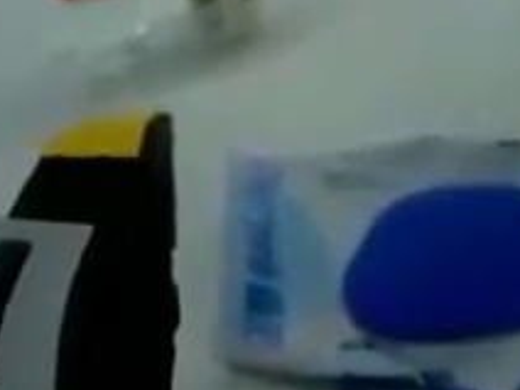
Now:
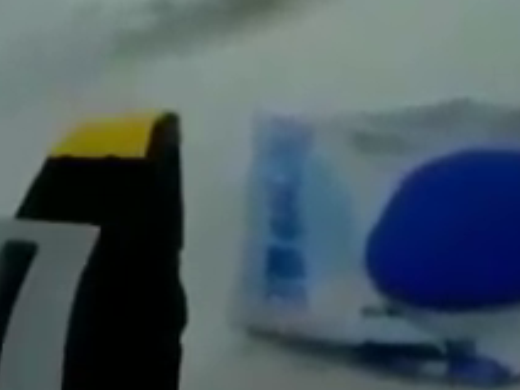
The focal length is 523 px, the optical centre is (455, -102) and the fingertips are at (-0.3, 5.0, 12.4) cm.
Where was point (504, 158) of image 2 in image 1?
[476, 192]
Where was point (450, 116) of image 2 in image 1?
[420, 153]
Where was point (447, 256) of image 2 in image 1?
[423, 289]
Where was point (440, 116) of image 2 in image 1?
[410, 153]
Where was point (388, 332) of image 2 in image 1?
[366, 365]
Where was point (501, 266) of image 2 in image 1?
[476, 299]
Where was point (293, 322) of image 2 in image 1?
[272, 359]
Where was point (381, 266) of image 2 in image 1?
[357, 300]
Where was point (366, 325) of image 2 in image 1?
[344, 358]
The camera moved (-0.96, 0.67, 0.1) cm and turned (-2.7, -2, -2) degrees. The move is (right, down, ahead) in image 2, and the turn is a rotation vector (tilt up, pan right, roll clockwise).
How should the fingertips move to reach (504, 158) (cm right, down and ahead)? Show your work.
Match in image 1: (476, 192)
Lens distortion: too large to triangulate
Estimated depth ≈ 21.8 cm
Right of the camera ≈ 2.2 cm
Down from the camera ≈ 11.9 cm
From the fingertips = (right, down, depth) - fingertips = (2.2, 11.9, 21.8) - (-0.3, 5.0, 12.4) = (2.5, 6.9, 9.4) cm
Between the fingers? no
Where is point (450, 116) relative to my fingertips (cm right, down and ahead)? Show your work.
Match in image 1: (420, 153)
Lens distortion: too large to triangulate
Estimated depth ≈ 23.3 cm
Right of the camera ≈ -0.2 cm
Down from the camera ≈ 10.4 cm
From the fingertips = (right, down, depth) - fingertips = (-0.2, 10.4, 23.3) - (-0.3, 5.0, 12.4) = (0.1, 5.4, 10.9) cm
Between the fingers? no
